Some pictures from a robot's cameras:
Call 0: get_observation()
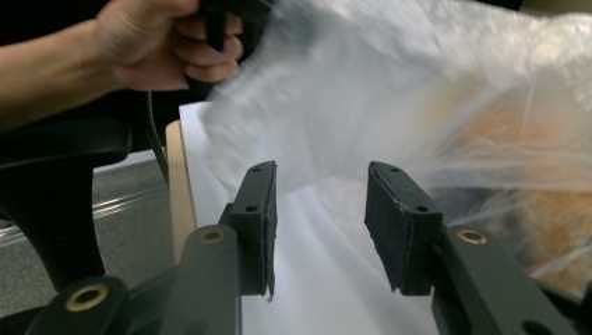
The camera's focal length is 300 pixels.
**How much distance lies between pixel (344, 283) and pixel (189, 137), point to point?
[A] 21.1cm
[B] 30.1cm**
B

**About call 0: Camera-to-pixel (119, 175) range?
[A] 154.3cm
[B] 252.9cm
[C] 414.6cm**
A

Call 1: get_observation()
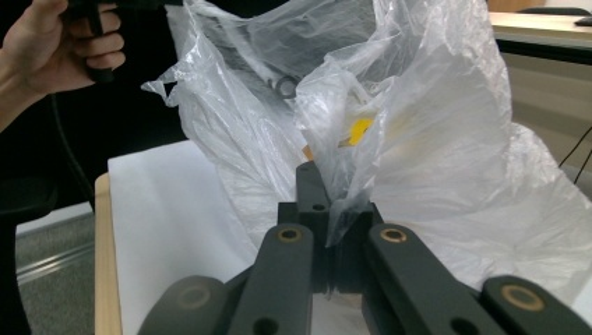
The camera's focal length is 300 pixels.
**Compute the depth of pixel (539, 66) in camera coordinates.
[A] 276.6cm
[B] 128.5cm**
B

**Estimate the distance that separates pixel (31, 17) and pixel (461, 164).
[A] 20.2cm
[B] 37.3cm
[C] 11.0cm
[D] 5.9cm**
B

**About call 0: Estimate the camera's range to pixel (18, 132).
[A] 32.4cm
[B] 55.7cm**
A

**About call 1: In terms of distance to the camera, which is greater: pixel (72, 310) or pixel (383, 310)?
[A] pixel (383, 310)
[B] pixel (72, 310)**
B

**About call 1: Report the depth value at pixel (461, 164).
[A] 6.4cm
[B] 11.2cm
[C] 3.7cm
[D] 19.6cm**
B

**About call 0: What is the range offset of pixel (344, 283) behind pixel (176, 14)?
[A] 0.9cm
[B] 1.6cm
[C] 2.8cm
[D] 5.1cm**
D

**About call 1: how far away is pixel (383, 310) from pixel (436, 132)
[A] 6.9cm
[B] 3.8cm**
A

